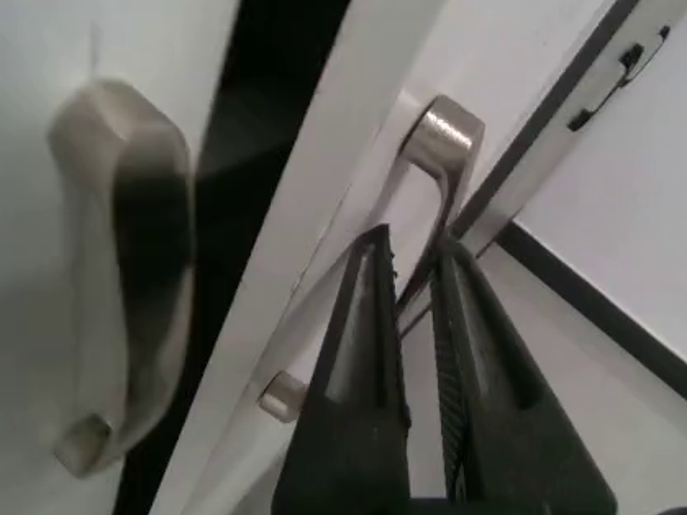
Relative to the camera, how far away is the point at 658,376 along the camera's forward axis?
1032 millimetres

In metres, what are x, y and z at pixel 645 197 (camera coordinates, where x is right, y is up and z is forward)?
(0.535, 0.106, 0.922)

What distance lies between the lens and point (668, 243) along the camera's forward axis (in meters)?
0.933

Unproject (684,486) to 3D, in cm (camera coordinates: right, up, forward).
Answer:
(62.2, -41.7, 92.9)

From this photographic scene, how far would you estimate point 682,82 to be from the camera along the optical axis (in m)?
0.821

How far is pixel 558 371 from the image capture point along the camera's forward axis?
3.286ft

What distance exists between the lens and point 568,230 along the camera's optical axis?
102.7 cm

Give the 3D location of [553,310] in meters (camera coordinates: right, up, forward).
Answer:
(0.435, -0.111, 1.086)

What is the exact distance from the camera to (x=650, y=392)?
3.348 feet

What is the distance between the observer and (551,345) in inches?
40.98

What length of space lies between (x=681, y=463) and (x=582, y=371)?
23.6cm

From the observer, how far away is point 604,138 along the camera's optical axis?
0.922 m

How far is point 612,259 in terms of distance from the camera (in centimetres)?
100.2

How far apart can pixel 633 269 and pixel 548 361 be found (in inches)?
9.33
